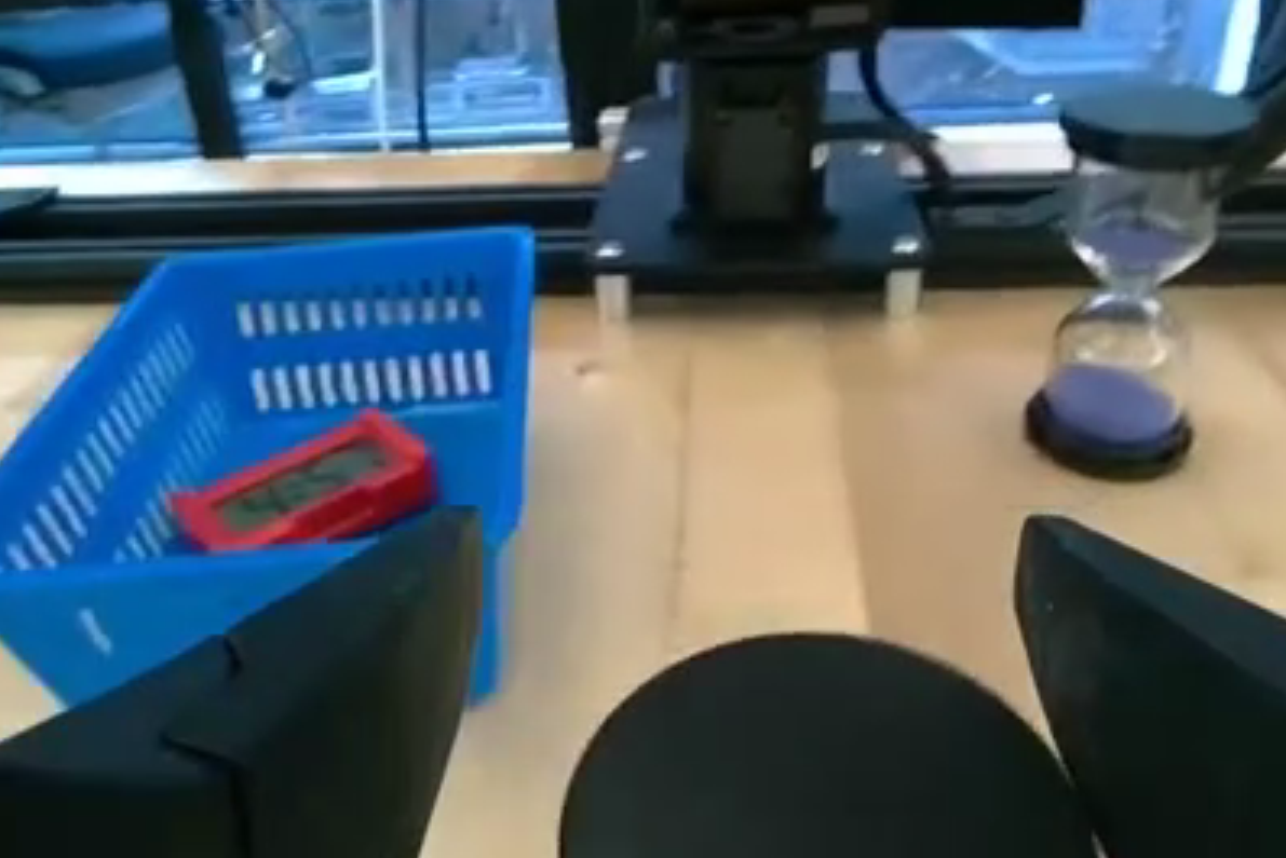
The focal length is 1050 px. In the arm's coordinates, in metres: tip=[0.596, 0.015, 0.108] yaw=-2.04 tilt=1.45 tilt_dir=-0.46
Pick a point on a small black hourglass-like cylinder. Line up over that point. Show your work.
Small black hourglass-like cylinder: pixel (808, 772)
Going straight down, the gripper lands at: (744, 620)
Error right in the image ≈ 0.005 m
Error up in the image ≈ -0.020 m
Image right, in the arm's axes = (cos(yaw), sin(yaw)) = (cos(-2.04), sin(-2.04)) = (-0.452, -0.892)
Image up, in the arm's axes = (-sin(yaw), cos(yaw)) = (0.892, -0.452)
Move = error right · image right + error up · image up = 0.005 · (-0.452, -0.892) + (-0.020) · (0.892, -0.452) = (-0.020, 0.005) m
Target = tip + move = (0.596, 0.015) + (-0.020, 0.005) = (0.576, 0.020) m
Length of the move = √((-0.020)² + 0.005²) = 0.021 m
Lined up already (within 0.02 m)? 0.021 ≥ 0.02, so no
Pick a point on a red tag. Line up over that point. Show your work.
Red tag: pixel (302, 484)
Going straight down, the gripper lands at: (744, 620)
Error right in the image ≈ -0.108 m
Error up in the image ≈ 0.151 m
Image right, in the arm's axes = (cos(yaw), sin(yaw)) = (cos(-2.04), sin(-2.04)) = (-0.452, -0.892)
Image up, in the arm's axes = (-sin(yaw), cos(yaw)) = (0.892, -0.452)
Move = error right · image right + error up · image up = -0.108 · (-0.452, -0.892) + 0.151 · (0.892, -0.452) = (0.184, 0.028) m
Target = tip + move = (0.596, 0.015) + (0.184, 0.028) = (0.780, 0.043) m
Length of the move = √(0.184² + 0.028²) = 0.186 m
Lined up already (within 0.02 m)? 0.186 ≥ 0.02, so no
